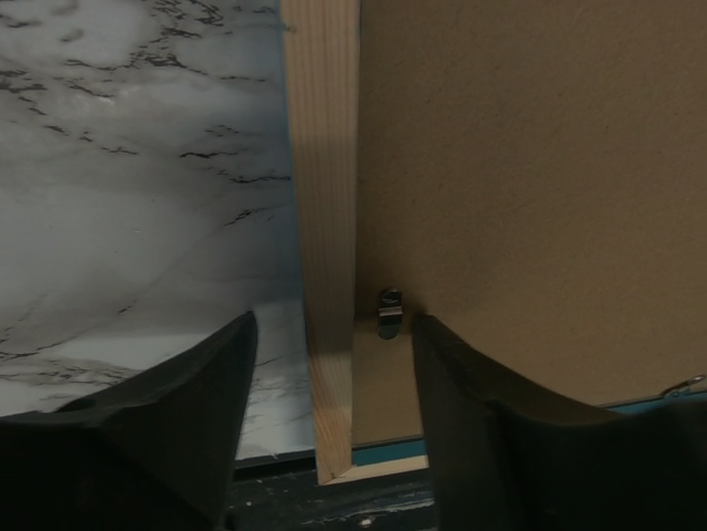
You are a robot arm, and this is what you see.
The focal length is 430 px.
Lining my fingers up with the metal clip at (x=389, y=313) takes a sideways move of 1.8 centimeters right.
